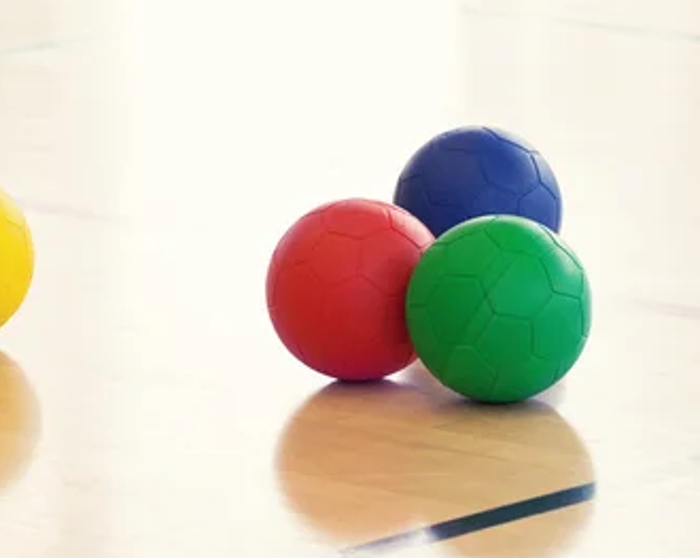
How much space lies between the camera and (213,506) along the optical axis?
7172 millimetres

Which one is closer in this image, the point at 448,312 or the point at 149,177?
the point at 448,312

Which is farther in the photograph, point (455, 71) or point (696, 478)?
point (455, 71)

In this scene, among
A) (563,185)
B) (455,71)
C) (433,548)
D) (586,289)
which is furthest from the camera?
(455,71)

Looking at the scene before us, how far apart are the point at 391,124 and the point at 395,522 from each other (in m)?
5.01

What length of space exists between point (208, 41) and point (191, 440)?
6181mm

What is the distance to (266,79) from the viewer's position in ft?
42.7

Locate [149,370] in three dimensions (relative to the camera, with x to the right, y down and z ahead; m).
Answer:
(-0.37, 0.17, 8.42)

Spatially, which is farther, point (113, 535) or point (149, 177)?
point (149, 177)

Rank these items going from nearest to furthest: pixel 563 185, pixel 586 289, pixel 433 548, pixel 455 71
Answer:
pixel 433 548 < pixel 586 289 < pixel 563 185 < pixel 455 71

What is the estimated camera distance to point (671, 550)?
6.81 metres

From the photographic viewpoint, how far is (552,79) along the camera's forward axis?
42.3 feet

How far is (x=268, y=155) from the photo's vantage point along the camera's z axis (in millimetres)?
11371

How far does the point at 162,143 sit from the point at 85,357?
3.03m

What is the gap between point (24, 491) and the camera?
23.9ft

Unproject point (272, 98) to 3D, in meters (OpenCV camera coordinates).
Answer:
(-0.22, -0.50, 12.58)

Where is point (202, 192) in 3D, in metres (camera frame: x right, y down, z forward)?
(-0.35, -0.21, 10.70)

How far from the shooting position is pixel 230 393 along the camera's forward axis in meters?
8.19

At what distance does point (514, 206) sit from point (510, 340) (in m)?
1.24

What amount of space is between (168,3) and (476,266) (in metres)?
6.99

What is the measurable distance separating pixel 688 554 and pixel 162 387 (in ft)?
5.60

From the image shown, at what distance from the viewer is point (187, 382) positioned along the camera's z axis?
8.30 m

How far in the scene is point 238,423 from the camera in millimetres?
7894
